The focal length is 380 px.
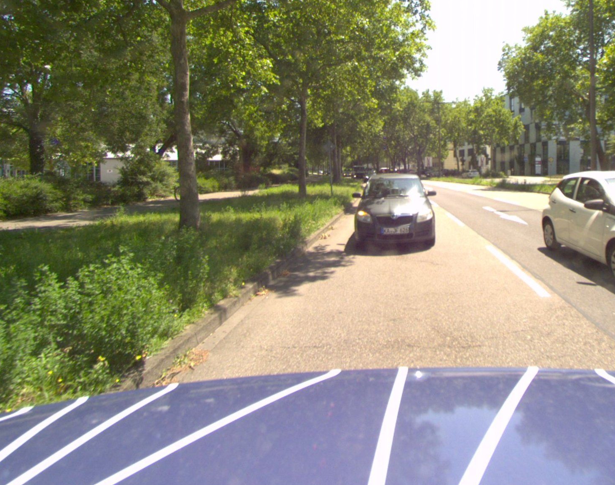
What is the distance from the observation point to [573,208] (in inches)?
223

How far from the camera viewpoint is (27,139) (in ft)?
79.1

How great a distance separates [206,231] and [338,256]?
127 inches

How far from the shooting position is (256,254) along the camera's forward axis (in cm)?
752

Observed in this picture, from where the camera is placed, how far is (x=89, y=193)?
59.2ft

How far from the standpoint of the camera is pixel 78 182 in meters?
19.0

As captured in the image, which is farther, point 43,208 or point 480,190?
point 480,190

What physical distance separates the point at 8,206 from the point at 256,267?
12086mm

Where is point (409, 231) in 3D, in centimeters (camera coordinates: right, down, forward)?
(189, -16, 689)

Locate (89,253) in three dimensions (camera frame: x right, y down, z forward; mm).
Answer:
(-3717, 102, 8237)

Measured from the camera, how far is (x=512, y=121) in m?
54.7

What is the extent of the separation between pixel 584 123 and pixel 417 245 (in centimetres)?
3716

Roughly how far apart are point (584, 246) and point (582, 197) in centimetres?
78

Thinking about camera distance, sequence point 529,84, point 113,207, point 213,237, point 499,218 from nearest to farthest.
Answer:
1. point 213,237
2. point 499,218
3. point 113,207
4. point 529,84

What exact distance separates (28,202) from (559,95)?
30193 millimetres

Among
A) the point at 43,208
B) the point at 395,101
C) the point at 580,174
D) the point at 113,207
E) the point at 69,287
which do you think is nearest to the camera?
the point at 69,287

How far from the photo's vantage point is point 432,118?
189ft

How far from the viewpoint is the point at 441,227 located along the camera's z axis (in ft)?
35.4

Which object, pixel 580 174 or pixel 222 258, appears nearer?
pixel 222 258

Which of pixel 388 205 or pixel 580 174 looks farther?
pixel 580 174

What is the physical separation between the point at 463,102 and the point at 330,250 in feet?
231

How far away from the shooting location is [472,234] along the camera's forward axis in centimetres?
935

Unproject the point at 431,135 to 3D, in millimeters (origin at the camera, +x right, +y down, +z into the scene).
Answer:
(19582, -16624, 56604)
